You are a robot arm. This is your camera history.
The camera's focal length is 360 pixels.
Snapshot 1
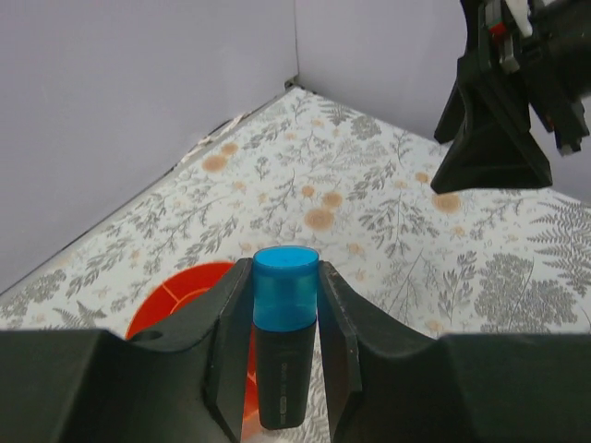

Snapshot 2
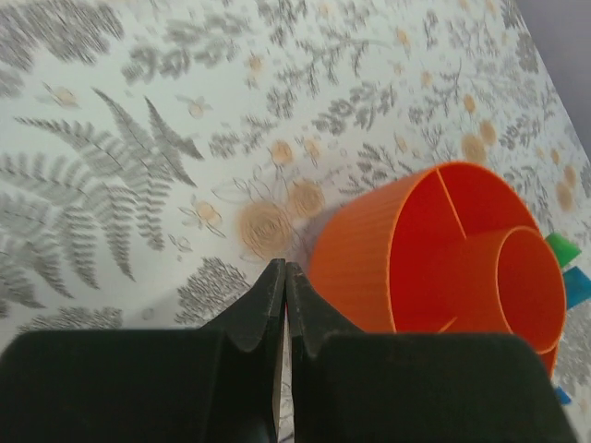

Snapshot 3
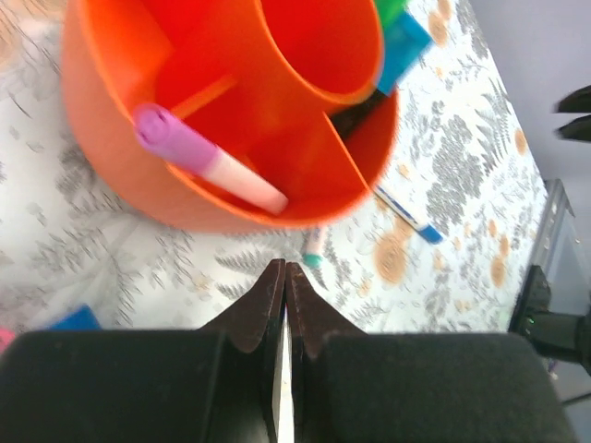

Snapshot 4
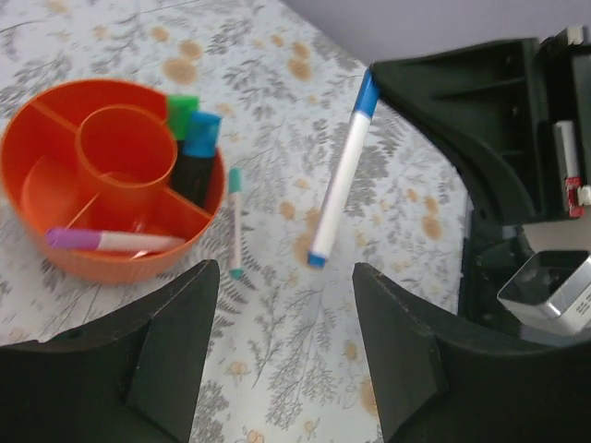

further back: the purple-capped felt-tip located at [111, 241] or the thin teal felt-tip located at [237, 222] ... the thin teal felt-tip
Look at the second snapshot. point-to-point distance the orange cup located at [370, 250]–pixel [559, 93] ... 21.5 inches
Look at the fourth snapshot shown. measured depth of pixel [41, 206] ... 11.2 inches
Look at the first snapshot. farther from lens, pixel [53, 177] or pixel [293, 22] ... pixel [293, 22]
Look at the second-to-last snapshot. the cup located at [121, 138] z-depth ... 4.8 inches
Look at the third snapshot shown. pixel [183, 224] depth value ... 6.4 inches
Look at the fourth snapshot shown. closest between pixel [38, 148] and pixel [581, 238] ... pixel [581, 238]
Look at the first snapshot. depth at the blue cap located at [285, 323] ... 5.6 inches
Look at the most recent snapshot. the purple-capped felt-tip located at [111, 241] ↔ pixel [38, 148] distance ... 4.2 inches
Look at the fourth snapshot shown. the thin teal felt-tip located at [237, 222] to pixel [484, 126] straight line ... 9.8 inches
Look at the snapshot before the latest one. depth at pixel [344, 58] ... 6.2 inches
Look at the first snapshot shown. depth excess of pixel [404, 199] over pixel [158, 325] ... 17.1 inches
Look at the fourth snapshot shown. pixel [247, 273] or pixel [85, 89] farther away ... pixel [247, 273]
